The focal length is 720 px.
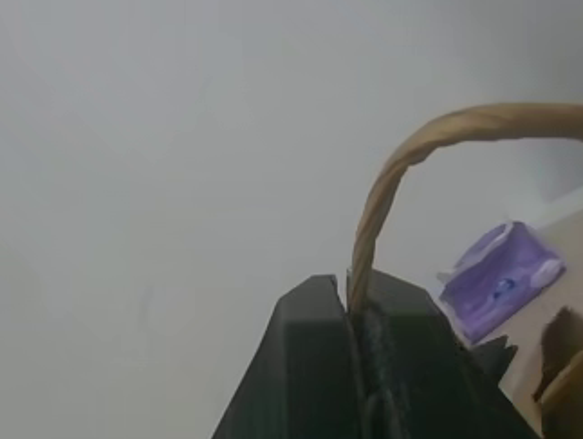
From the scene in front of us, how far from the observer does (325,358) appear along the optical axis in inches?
2.81

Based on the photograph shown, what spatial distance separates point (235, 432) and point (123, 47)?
801 mm

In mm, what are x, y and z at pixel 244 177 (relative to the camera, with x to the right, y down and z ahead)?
(-53, -48, 818)

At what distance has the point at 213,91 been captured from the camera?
2.747ft

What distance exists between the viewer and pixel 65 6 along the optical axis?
0.810m

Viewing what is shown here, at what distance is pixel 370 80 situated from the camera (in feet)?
3.039

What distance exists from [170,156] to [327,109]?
21.1cm

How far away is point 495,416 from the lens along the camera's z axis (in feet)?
0.214

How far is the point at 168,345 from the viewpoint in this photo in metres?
0.725

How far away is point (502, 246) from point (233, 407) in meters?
0.714

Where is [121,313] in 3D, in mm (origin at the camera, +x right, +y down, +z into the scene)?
(-173, 96, 721)

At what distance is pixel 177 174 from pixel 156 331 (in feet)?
0.589

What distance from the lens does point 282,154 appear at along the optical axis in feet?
2.767

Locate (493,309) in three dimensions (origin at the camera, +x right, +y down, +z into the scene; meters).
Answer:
(0.207, 0.093, 0.723)

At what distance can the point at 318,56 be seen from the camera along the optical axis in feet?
2.968

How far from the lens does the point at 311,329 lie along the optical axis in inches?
3.00
